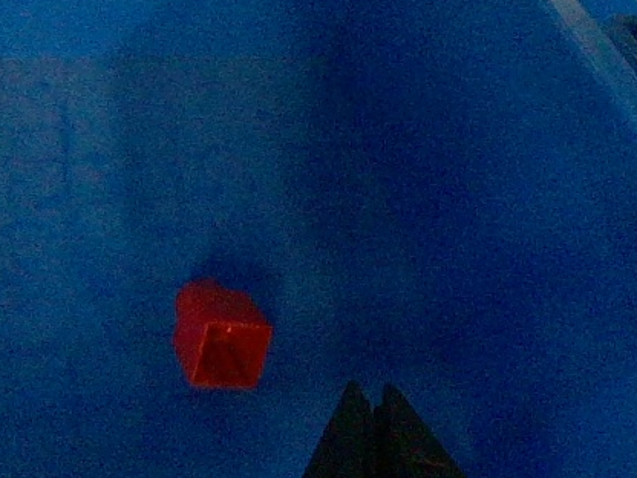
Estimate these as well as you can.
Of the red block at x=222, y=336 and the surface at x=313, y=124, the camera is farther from the surface at x=313, y=124.
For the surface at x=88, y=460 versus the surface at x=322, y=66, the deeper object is the surface at x=322, y=66.
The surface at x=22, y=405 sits 28 centimetres from the camera.
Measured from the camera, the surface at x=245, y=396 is 30 centimetres away.
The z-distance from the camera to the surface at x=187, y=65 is 43 centimetres.
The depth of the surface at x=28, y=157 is 36 centimetres.
